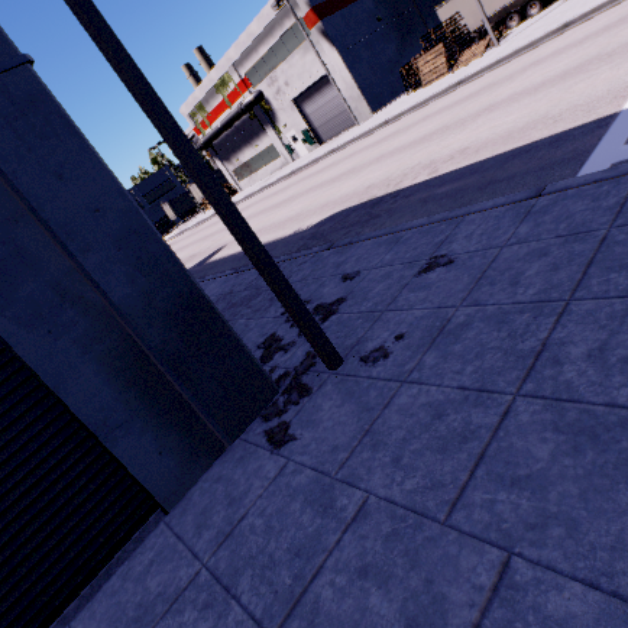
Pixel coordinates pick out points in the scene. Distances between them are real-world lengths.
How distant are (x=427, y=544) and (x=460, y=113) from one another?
16579mm

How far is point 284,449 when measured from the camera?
5207 millimetres

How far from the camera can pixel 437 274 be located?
656cm

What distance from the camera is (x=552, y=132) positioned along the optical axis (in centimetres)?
947

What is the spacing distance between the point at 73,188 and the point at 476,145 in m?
10.2

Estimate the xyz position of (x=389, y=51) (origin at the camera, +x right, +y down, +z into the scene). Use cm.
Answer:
(594, -2080, 3558)

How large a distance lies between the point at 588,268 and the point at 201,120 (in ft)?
164

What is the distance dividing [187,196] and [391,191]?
66.6 m

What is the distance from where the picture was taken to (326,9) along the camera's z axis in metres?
32.0

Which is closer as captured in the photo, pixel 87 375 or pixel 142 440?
pixel 87 375

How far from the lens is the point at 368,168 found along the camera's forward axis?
18.2m

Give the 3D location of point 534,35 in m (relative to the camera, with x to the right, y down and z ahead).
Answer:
(9.67, -12.30, 20.09)

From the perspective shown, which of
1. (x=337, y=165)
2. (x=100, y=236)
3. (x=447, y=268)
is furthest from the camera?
(x=337, y=165)

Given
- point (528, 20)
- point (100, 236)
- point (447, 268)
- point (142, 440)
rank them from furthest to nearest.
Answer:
point (528, 20) → point (447, 268) → point (142, 440) → point (100, 236)

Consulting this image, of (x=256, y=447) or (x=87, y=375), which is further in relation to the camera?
(x=256, y=447)

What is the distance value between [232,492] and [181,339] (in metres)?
1.84

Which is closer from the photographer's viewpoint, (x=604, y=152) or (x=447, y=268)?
(x=447, y=268)

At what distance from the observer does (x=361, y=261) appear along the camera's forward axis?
8.84 meters

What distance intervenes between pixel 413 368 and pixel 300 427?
1.45 m

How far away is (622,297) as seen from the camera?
4177 millimetres

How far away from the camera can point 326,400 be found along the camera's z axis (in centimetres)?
554

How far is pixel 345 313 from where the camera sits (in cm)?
728

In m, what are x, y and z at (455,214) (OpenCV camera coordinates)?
(2.40, -1.72, 7.96)
